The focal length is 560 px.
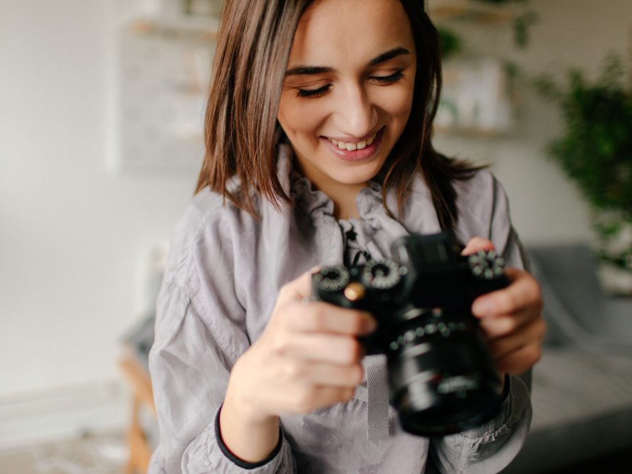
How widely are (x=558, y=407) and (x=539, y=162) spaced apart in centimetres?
152

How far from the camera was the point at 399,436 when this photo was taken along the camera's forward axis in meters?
0.59

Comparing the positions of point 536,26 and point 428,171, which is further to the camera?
point 536,26

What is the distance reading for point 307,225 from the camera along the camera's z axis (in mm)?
632

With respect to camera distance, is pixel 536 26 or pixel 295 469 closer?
pixel 295 469

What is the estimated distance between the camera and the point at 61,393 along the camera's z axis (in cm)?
187

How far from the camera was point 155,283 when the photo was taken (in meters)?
1.82

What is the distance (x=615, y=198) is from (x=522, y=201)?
1.45 feet

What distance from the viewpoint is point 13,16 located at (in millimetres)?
1680

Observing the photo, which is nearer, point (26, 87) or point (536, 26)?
point (26, 87)

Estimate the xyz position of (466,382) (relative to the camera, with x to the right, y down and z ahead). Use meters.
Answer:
(0.10, 0.10, 0.37)

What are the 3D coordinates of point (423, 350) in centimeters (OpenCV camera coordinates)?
(7, 8, 38)

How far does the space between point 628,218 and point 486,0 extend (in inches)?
42.2

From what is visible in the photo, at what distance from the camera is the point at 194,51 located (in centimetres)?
198

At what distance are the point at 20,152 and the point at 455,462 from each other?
1.64 metres

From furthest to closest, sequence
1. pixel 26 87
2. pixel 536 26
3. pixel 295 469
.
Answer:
pixel 536 26 → pixel 26 87 → pixel 295 469

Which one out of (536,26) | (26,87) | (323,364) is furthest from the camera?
(536,26)

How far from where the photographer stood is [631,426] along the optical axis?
1.57 m

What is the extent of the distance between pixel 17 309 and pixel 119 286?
0.33 meters

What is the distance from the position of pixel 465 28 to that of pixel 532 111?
540mm

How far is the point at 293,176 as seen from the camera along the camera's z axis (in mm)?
640

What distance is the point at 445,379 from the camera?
1.22 ft

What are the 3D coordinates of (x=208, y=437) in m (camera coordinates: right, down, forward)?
(-0.10, 0.18, 0.50)
